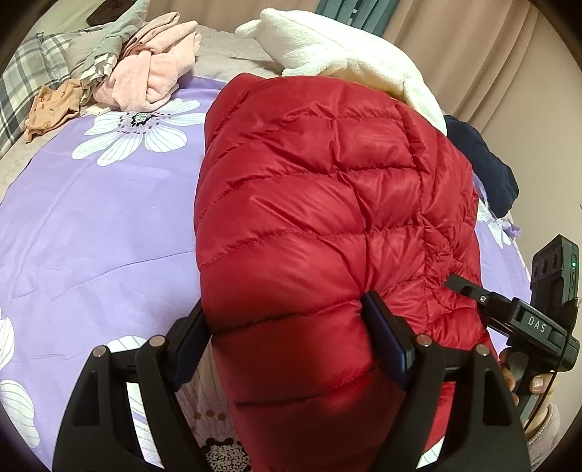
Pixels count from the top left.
distance camera to the white fleece blanket at pixel (x=349, y=61) = 33.2 cm
depth of the surface at (x=257, y=394) = 7.8 cm
the surface at (x=349, y=104) or the surface at (x=222, y=310) farther away = the surface at (x=349, y=104)
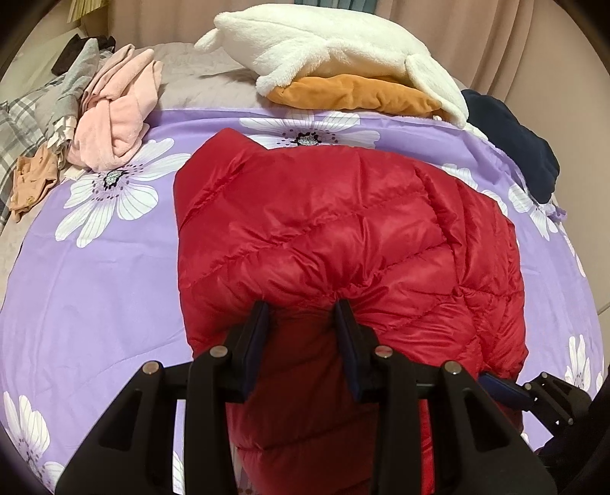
distance camera to the surface at (x=363, y=300) = 11.8 cm
depth of the red jacket at pixel (x=343, y=236) = 12.0 cm
the surface at (x=152, y=235) or the surface at (x=413, y=284) farther away = the surface at (x=152, y=235)
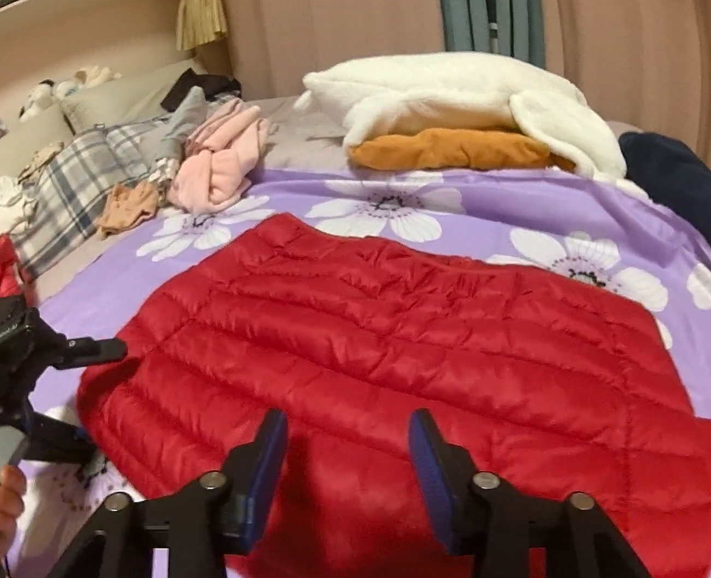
distance camera to the purple flowered bedspread at pixel (x=540, y=202) = 39.8 cm
depth of the red quilted puffer jacket at pixel (x=405, y=348) = 16.8 cm
the surface at (x=225, y=151) or the orange garment at pixel (x=448, y=148) farther away = the surface at (x=225, y=151)
